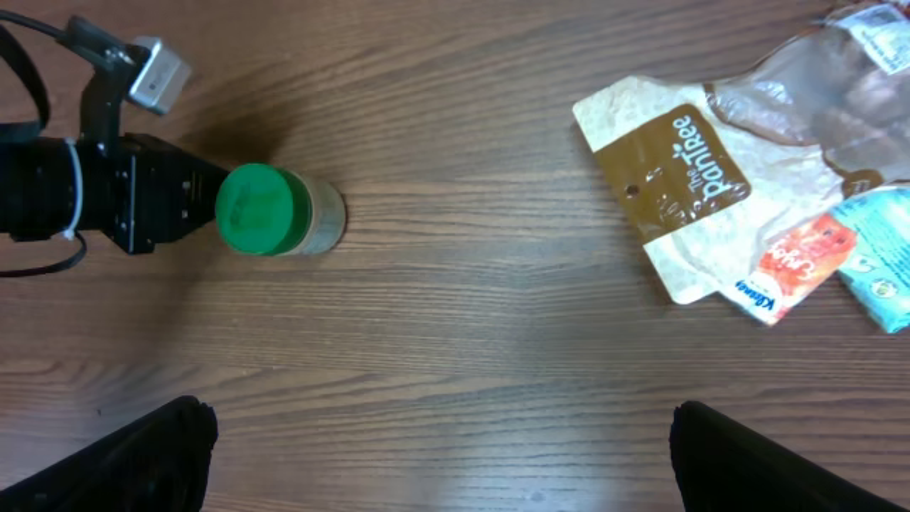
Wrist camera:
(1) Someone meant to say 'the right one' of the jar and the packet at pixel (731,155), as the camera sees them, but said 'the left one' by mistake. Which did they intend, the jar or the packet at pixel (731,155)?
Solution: the packet
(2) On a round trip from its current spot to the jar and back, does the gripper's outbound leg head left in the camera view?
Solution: yes
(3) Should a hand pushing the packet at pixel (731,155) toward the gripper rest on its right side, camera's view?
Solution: yes
